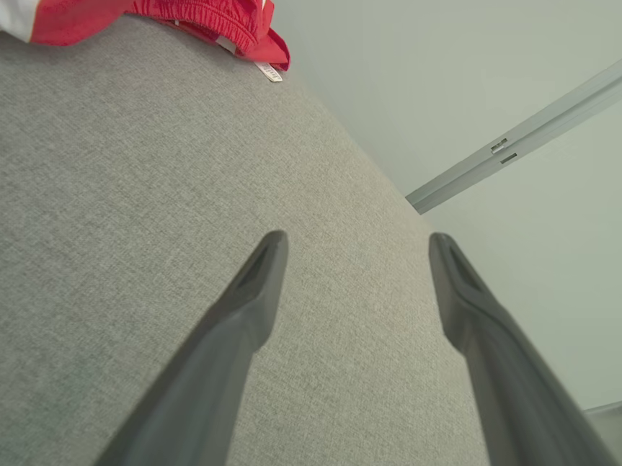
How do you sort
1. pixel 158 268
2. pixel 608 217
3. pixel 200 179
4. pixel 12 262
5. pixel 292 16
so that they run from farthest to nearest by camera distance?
pixel 608 217, pixel 292 16, pixel 200 179, pixel 158 268, pixel 12 262

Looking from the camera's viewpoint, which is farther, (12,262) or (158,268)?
(158,268)

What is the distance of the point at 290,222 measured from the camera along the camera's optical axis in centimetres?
26.3

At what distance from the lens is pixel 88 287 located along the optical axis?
6.32 inches

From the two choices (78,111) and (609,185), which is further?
(609,185)

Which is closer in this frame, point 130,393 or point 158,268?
point 130,393

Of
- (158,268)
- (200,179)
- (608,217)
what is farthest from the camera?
(608,217)

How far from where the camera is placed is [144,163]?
204 millimetres

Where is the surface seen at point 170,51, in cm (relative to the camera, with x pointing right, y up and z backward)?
(-10.4, 13.5, -26.6)

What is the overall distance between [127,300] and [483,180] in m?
0.776

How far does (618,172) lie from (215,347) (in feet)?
2.999

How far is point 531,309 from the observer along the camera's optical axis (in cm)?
93.9

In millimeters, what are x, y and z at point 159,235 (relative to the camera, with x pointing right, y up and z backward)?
(-79, -1, -192)

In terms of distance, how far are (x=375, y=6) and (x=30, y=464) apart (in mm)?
726

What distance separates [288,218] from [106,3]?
0.531 feet

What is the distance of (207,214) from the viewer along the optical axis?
217 mm

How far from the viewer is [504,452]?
57mm

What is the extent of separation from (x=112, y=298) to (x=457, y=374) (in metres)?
0.296

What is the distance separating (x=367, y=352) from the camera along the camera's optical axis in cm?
25.4

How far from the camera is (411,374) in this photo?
0.277 metres

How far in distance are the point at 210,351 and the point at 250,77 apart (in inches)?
12.18

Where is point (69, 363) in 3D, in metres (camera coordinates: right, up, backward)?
(-0.095, -0.051, -0.146)

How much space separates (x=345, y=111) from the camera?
2.432ft
